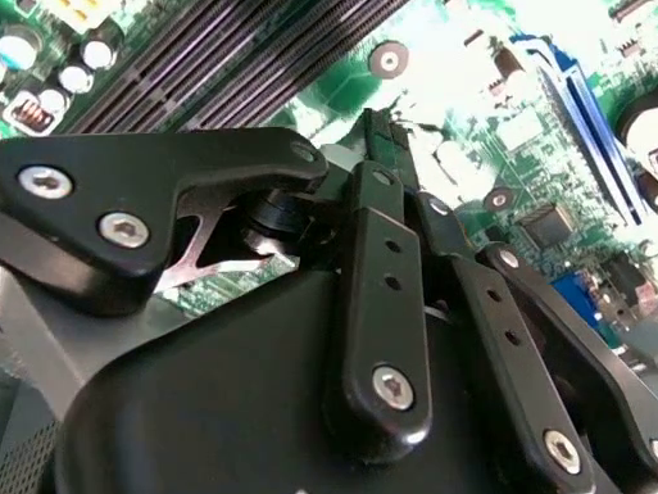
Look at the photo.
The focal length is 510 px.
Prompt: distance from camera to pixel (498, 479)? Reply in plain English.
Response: Measured from the camera, pixel (498, 479) is 2.8 inches away.

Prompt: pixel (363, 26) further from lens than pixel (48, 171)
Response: Yes.

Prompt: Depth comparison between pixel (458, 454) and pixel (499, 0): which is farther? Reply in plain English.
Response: Measured from the camera, the farther of pixel (458, 454) and pixel (499, 0) is pixel (499, 0).

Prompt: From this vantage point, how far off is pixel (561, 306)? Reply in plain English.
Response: Along the camera's viewing axis, pixel (561, 306) is 4.7 inches out.

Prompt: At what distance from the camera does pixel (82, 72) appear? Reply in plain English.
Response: Pixel (82, 72) has a depth from the camera of 4.8 inches.

